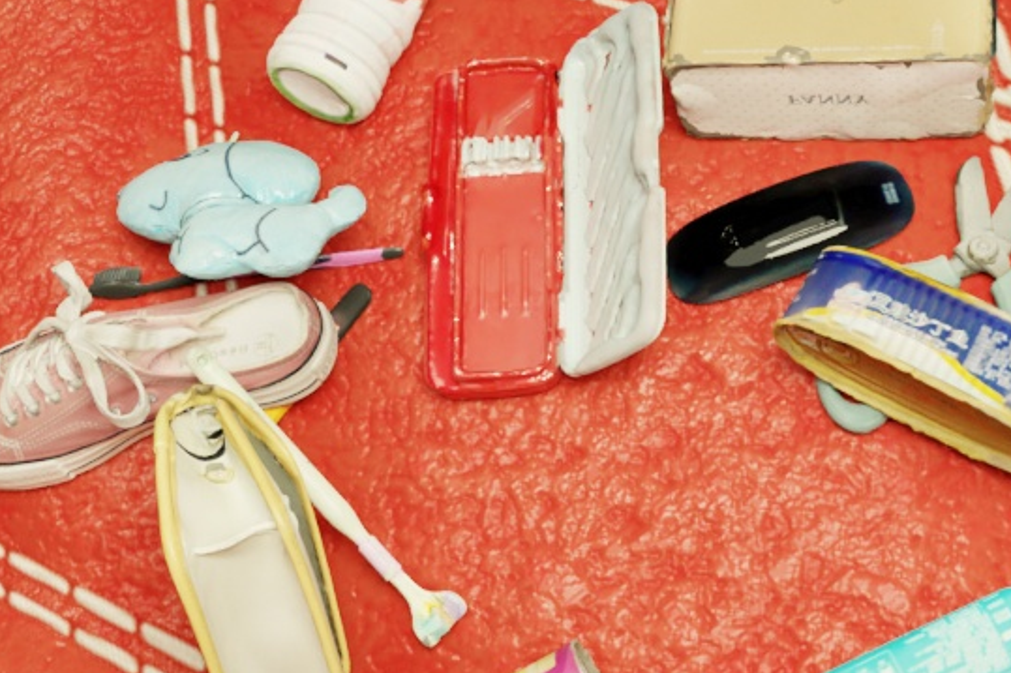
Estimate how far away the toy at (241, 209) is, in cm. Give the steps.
Edges: (117, 215), (367, 203)
Real span ~ 13.8 cm
Span in the image = sqrt((367 - 117)**2 + (215 - 203)**2) = 250 px
Focal length ~ 1720 px
Depth = focal length * real span / span in the image = 1720 * 13.8 / 250 = 94.9 cm
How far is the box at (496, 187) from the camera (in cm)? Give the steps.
Edges: (648, 5), (443, 394)
Real span ~ 23.5 cm
Span in the image = sqrt((648 - 443)**2 + (394 - 5)**2) = 440 px
Depth = focal length * real span / span in the image = 1720 * 23.5 / 440 = 91.9 cm
